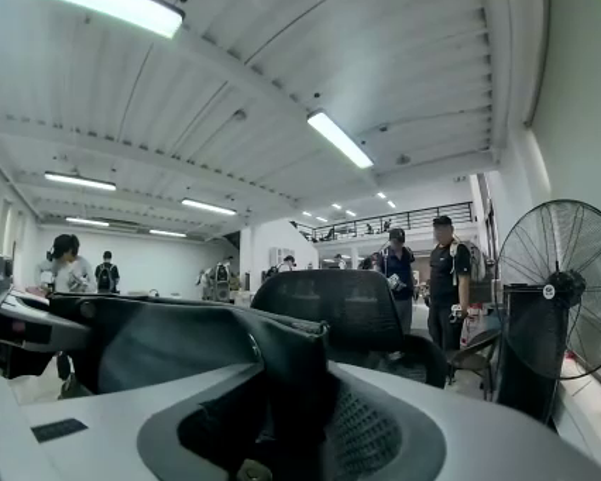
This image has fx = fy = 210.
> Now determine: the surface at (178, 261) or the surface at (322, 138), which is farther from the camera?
the surface at (178, 261)
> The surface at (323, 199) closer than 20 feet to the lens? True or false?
true
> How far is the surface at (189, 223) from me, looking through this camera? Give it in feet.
roughly 18.1 feet
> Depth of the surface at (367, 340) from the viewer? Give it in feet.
roughly 1.4 feet
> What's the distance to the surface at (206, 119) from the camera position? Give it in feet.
roughly 7.4 feet
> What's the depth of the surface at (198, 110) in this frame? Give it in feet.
roughly 6.9 feet
